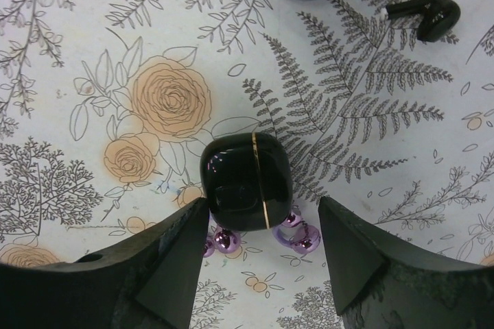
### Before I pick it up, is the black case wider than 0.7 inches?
Yep

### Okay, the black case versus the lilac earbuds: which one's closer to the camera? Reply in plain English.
It's the black case.

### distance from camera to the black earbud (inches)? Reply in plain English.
Somewhere near 5.1 inches.

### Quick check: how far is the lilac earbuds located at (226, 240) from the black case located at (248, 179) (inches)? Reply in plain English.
roughly 2.0 inches

